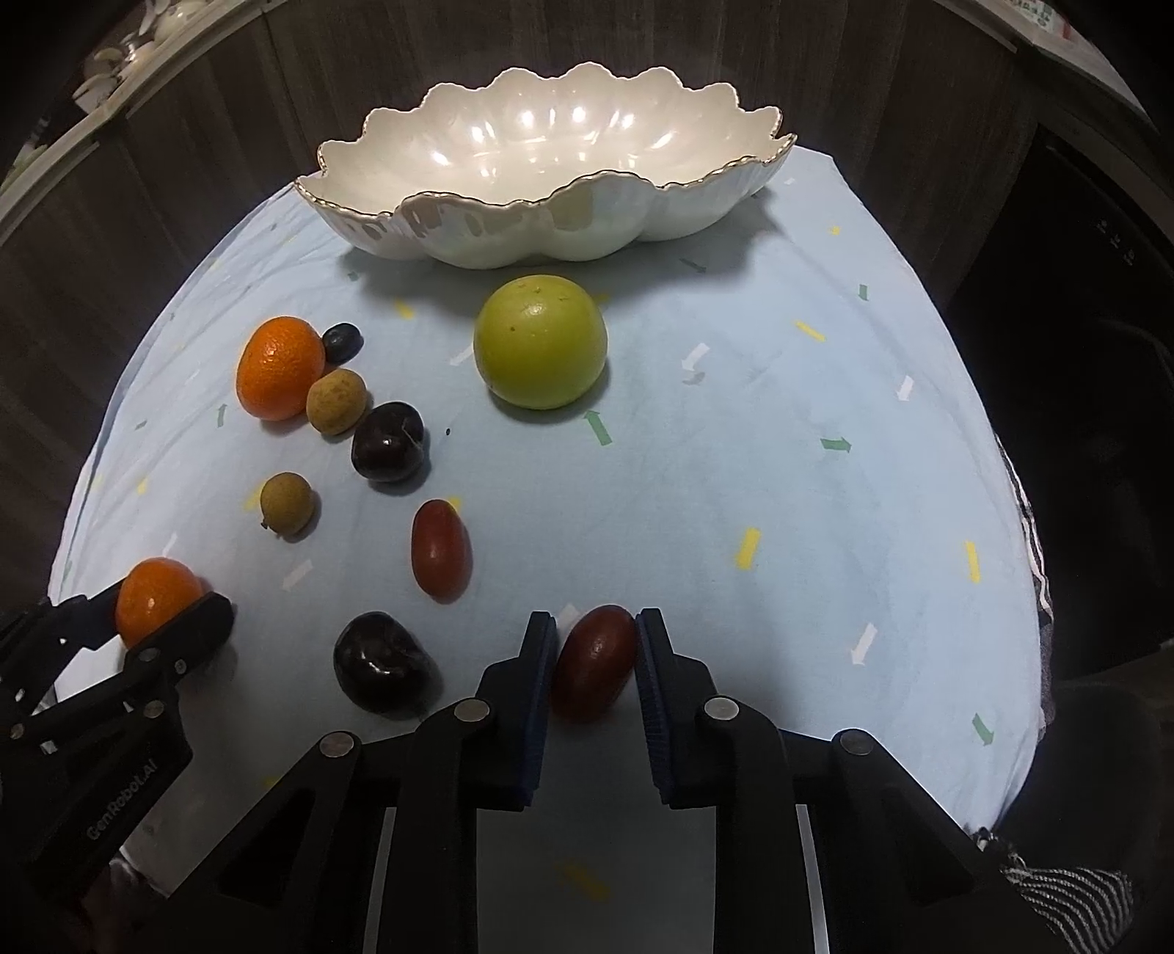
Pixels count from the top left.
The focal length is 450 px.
[request] Depth of the red oval fruit at (596,657) from the viewer? A rough figure will do. Say it as you would aloud.
[reply] eleven centimetres
[request] Farther one, the bowl at (580,164) or the green fruit at (540,336)?
[reply] the bowl
[request] how wide would u say the red oval fruit at (596,657) is
A rough figure will do. Say it as you would aloud.
[reply] two centimetres
